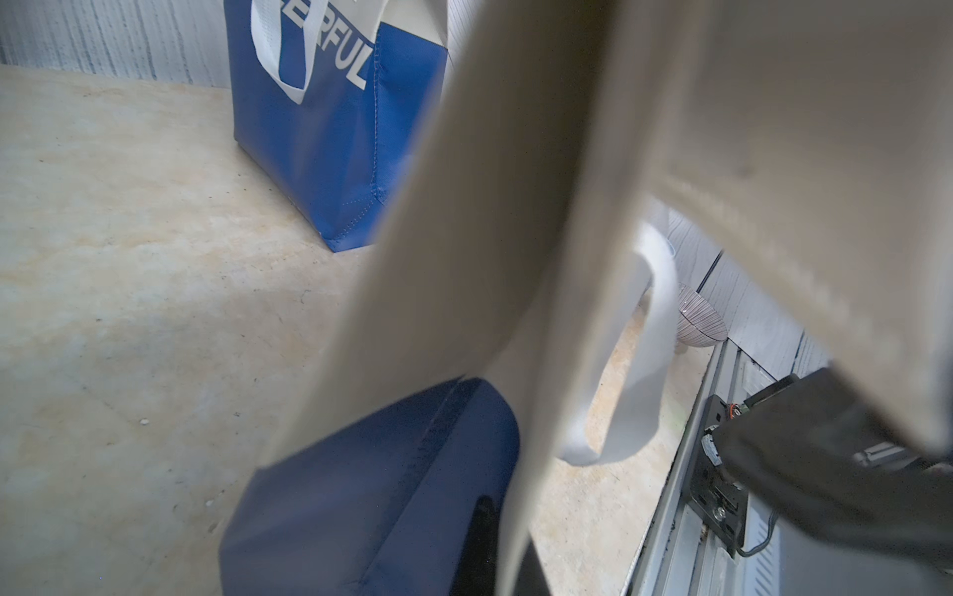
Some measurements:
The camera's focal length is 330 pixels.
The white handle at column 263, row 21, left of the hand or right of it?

left

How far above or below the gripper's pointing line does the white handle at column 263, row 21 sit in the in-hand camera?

up 163 mm

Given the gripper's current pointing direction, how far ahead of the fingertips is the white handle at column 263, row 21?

271 mm

